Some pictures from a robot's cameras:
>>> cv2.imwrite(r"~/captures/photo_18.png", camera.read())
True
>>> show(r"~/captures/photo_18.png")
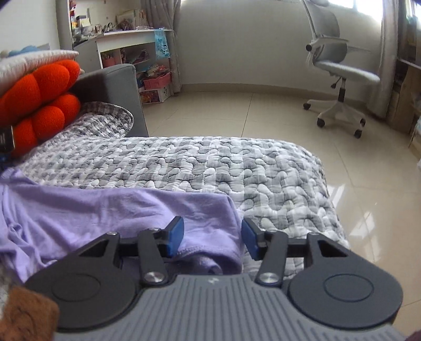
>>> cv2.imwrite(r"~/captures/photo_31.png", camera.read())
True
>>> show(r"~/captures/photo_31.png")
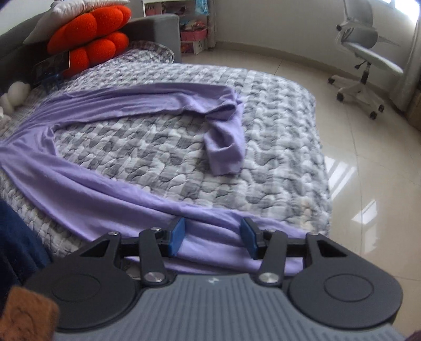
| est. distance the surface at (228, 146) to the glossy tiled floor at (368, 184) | 841 millimetres. |
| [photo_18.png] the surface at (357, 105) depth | 1505 millimetres. |
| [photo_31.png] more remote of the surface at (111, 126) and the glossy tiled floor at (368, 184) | The glossy tiled floor at (368, 184). |
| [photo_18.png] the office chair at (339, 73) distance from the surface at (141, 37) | 1458 millimetres. |
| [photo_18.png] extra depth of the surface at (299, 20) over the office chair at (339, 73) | 285 millimetres. |
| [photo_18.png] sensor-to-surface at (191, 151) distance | 291 millimetres. |
